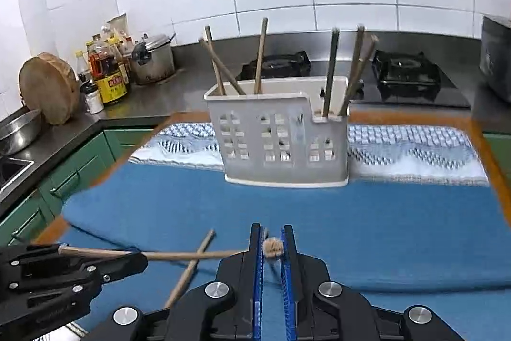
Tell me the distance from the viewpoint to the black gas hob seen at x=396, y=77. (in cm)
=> 81.1 centimeters
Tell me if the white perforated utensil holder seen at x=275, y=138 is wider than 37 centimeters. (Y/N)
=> N
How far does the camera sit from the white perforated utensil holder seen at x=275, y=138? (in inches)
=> 15.5 inches
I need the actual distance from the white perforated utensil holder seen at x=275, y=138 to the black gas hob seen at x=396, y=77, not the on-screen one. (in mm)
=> 610 millimeters
